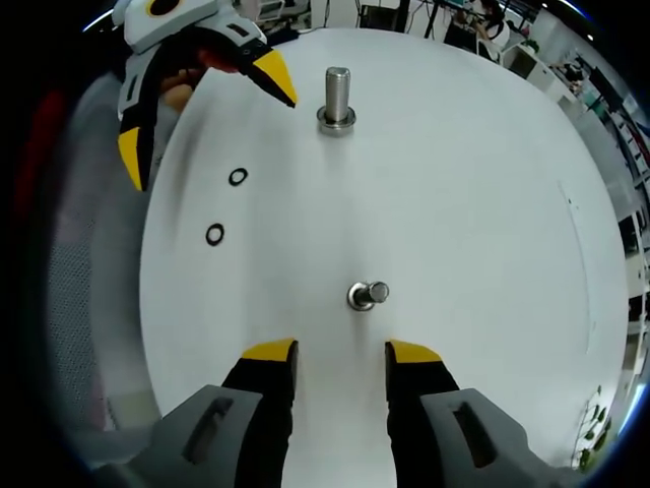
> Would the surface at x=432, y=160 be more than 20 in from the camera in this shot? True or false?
false
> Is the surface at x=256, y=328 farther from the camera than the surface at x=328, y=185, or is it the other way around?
surface at x=328, y=185
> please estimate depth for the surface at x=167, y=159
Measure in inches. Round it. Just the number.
7
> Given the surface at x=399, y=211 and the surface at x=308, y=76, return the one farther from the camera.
surface at x=308, y=76
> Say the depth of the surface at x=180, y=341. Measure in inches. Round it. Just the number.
5
